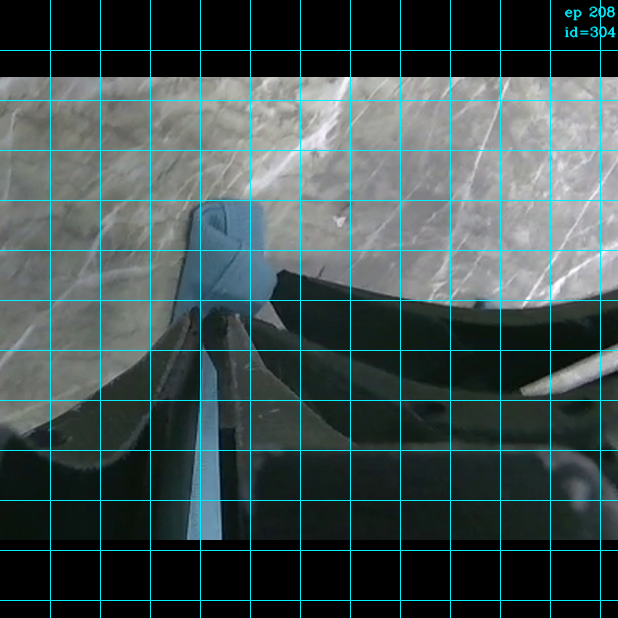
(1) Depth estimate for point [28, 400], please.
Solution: It's 21.0 cm away.
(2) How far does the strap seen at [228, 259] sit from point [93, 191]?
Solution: Roughly 5.5 cm.
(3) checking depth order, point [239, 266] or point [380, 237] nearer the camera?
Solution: Closer: point [239, 266]
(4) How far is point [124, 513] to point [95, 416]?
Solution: Straight line: 1.9 cm.
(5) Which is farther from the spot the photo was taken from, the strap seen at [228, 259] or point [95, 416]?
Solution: Looks like the strap seen at [228, 259].
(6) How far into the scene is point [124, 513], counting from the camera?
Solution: 6.9 cm or so.
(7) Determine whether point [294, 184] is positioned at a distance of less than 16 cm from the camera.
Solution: no
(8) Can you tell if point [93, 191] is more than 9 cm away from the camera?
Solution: yes
